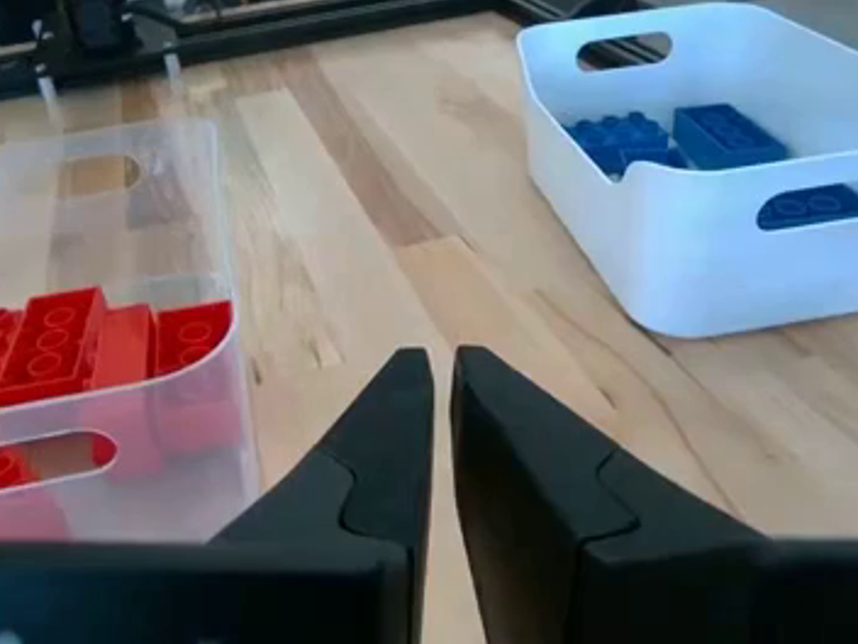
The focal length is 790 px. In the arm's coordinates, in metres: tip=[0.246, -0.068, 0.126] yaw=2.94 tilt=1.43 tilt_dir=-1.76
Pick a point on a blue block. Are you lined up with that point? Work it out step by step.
Blue block: pixel (722, 137)
Going straight down, the gripper lands: below the image
Offset right in the image ≈ 0.170 m
Offset up in the image ≈ 0.309 m
Image right, in the arm's axes = (cos(yaw), sin(yaw)) = (cos(2.94), sin(2.94)) = (-0.980, 0.200)
Image up, in the arm's axes = (-sin(yaw), cos(yaw)) = (-0.200, -0.980)
Move = offset right · image right + offset up · image up = 0.170 · (-0.980, 0.200) + 0.309 · (-0.200, -0.980) = (-0.228, -0.269) m
Goal = tip + move = (0.246, -0.068) + (-0.228, -0.269) = (0.018, -0.337) m
Length of the move = √((-0.228)² + (-0.269)²) = 0.353 m
Lined up (within 0.02 m)? 0.353 ≥ 0.02, so no
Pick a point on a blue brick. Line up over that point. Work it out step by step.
Blue brick: pixel (625, 137)
Going straight down, the gripper lands: below the image
Offset right in the image ≈ 0.120 m
Offset up in the image ≈ 0.320 m
Image right, in the arm's axes = (cos(yaw), sin(yaw)) = (cos(2.94), sin(2.94)) = (-0.980, 0.200)
Image up, in the arm's axes = (-sin(yaw), cos(yaw)) = (-0.200, -0.980)
Move = offset right · image right + offset up · image up = 0.120 · (-0.980, 0.200) + 0.320 · (-0.200, -0.980) = (-0.182, -0.290) m
Goal = tip + move = (0.246, -0.068) + (-0.182, -0.290) = (0.064, -0.358) m
Length of the move = √((-0.182)² + (-0.290)²) = 0.342 m
Lined up before the move (within 0.02 m)? 0.342 ≥ 0.02, so no
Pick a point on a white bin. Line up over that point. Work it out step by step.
White bin: pixel (705, 276)
Going straight down, the gripper lands: below the image
Offset right in the image ≈ 0.111 m
Offset up in the image ≈ 0.177 m
Image right, in the arm's axes = (cos(yaw), sin(yaw)) = (cos(2.94), sin(2.94)) = (-0.980, 0.200)
Image up, in the arm's axes = (-sin(yaw), cos(yaw)) = (-0.200, -0.980)
Move = offset right · image right + offset up · image up = 0.111 · (-0.980, 0.200) + 0.177 · (-0.200, -0.980) = (-0.144, -0.151) m
Goal = tip + move = (0.246, -0.068) + (-0.144, -0.151) = (0.102, -0.219) m
Length of the move = √((-0.144)² + (-0.151)²) = 0.209 m
Lined up before the move (within 0.02 m)? 0.209 ≥ 0.02, so no
